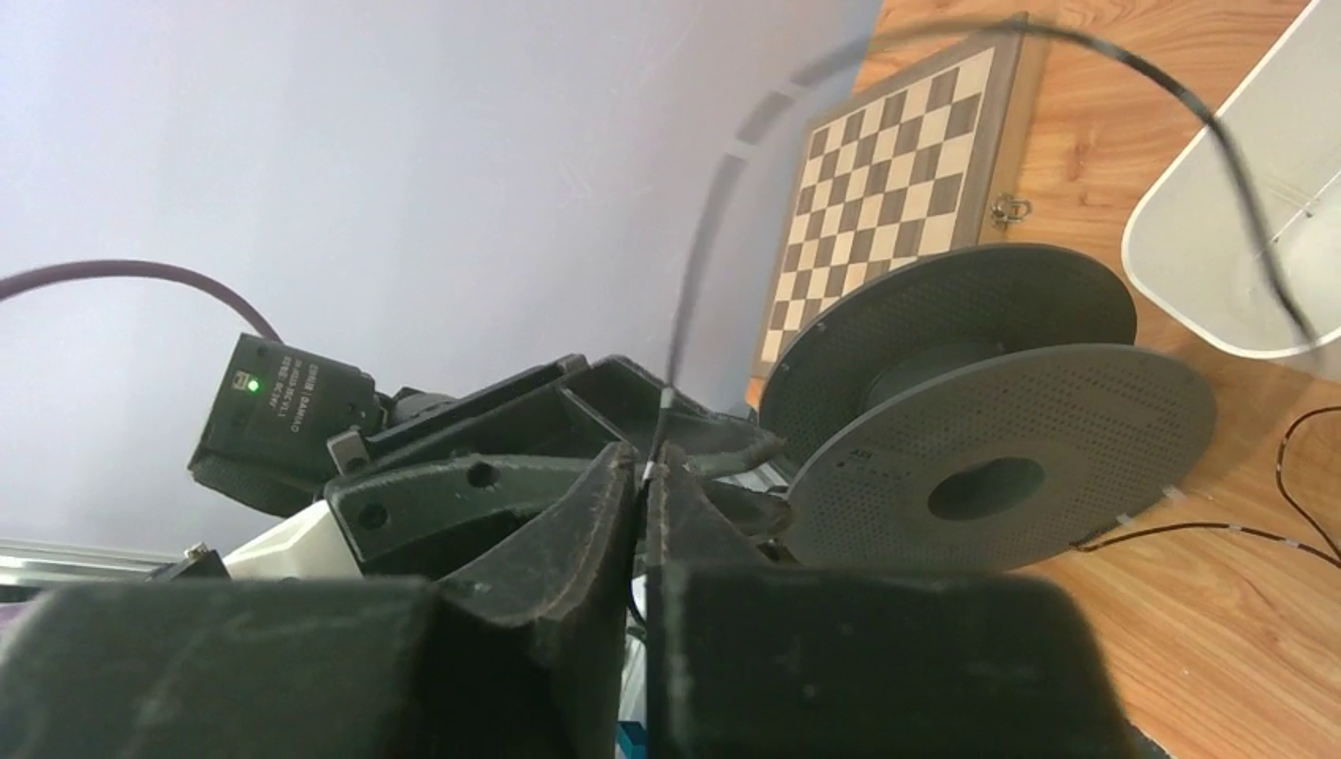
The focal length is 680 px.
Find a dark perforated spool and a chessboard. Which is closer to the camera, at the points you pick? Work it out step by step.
Dark perforated spool: pixel (1017, 299), depth ~ 31.7 cm
Chessboard: pixel (910, 162), depth ~ 55.6 cm
Depths: 31.7 < 55.6
Answer: dark perforated spool
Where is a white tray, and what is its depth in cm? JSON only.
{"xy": [1194, 269], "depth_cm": 31.5}
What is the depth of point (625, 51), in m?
0.68
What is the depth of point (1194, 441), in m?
0.31
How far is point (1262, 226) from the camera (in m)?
0.32
